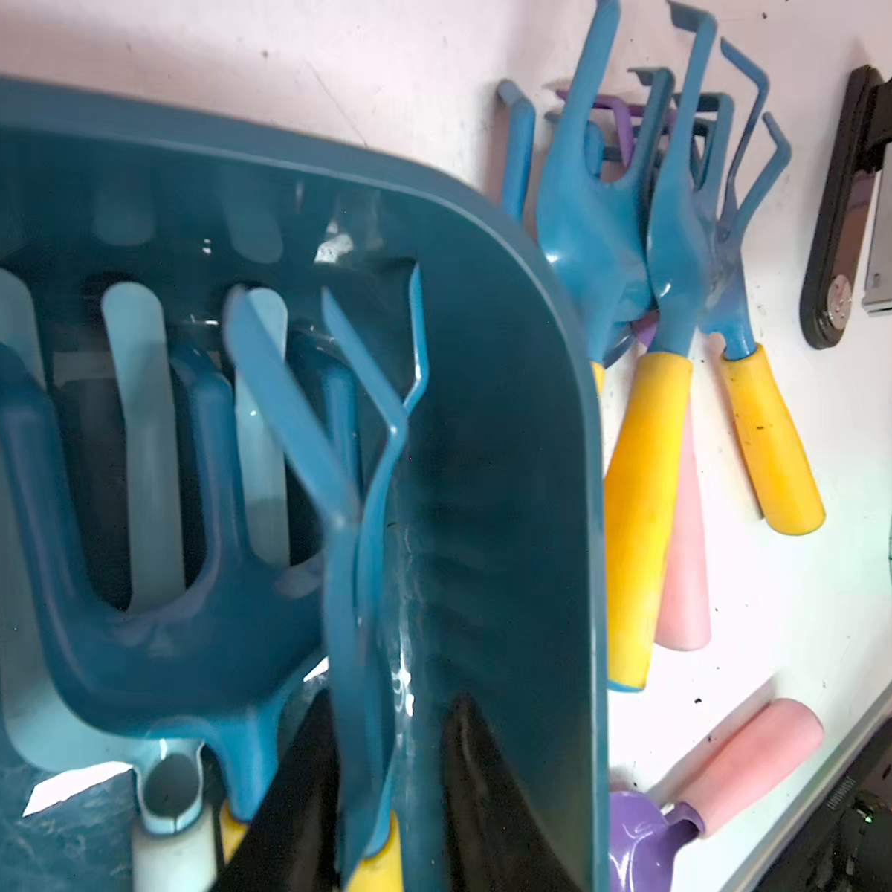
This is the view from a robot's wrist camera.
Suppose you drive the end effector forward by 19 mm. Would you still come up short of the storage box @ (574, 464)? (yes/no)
yes
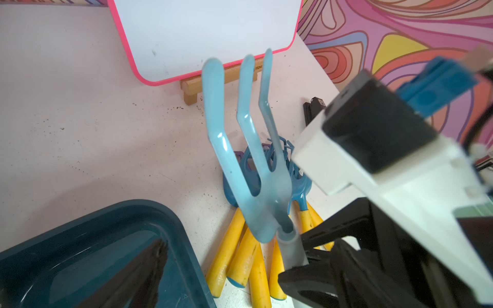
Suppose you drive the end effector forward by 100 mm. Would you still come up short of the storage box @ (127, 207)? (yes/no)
no
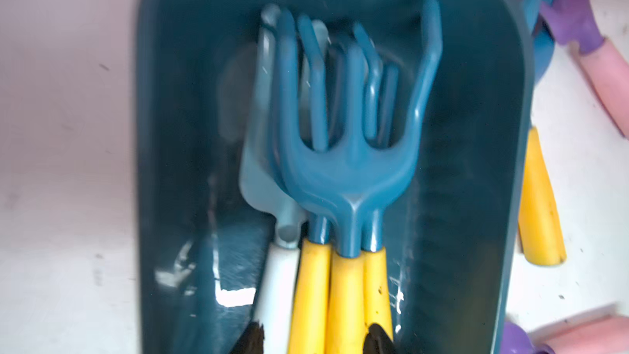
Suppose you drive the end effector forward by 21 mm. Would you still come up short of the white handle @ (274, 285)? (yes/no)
yes
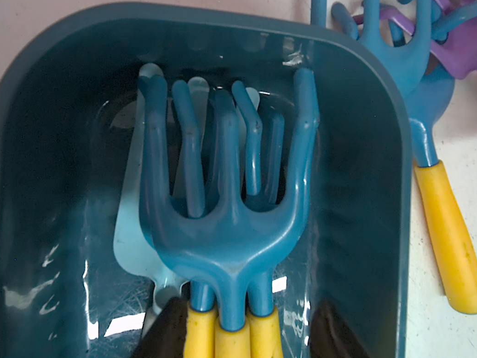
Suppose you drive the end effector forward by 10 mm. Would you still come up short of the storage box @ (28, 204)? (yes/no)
yes
